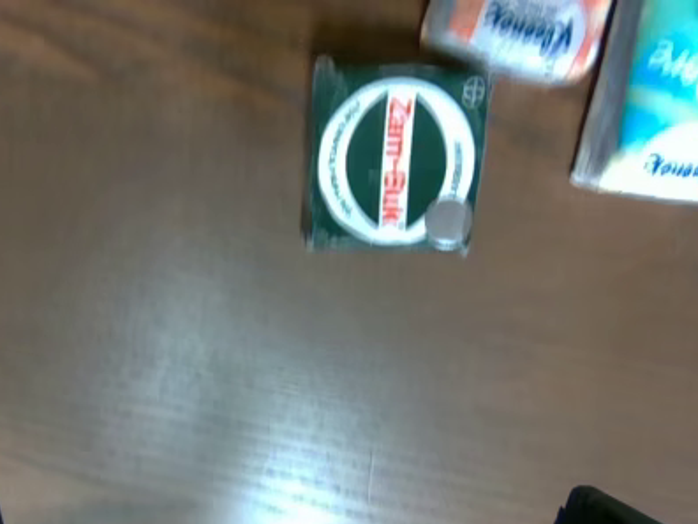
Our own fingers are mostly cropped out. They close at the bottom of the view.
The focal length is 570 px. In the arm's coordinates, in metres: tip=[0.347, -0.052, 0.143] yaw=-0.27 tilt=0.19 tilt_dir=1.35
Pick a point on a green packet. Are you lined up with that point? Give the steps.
Green packet: at (397, 147)
Where the gripper would land: (276, 305)
Offset right in the picture ~ 0.042 m
Offset up in the picture ~ 0.063 m
Picture right, in the arm's axes = (cos(yaw), sin(yaw)) = (cos(-0.27), sin(-0.27)) = (0.964, -0.267)
Picture up, in the arm's axes = (-sin(yaw), cos(yaw)) = (0.267, 0.964)
Move = offset right * picture right + offset up * picture up = 0.042 * (0.964, -0.267) + 0.063 * (0.267, 0.964) = (0.057, 0.050) m
New position = tip + move = (0.347, -0.052) + (0.057, 0.050) = (0.404, -0.002) m
Distance to move = sqrt(0.057**2 + 0.050**2) = 0.076 m
Lined up (within 0.02 m)? 0.076 >= 0.02, so no
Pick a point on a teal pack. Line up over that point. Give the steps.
Teal pack: at (683, 97)
Where the gripper would land: (276, 305)
Offset right in the picture ~ 0.130 m
Offset up in the picture ~ 0.080 m
Picture right, in the arm's axes = (cos(yaw), sin(yaw)) = (cos(-0.27), sin(-0.27)) = (0.964, -0.267)
Picture up, in the arm's axes = (-sin(yaw), cos(yaw)) = (0.267, 0.964)
Move = offset right * picture right + offset up * picture up = 0.130 * (0.964, -0.267) + 0.080 * (0.267, 0.964) = (0.147, 0.042) m
New position = tip + move = (0.347, -0.052) + (0.147, 0.042) = (0.494, -0.010) m
Distance to move = sqrt(0.147**2 + 0.042**2) = 0.153 m
Lined up before moving (within 0.02 m)? 0.153 >= 0.02, so no
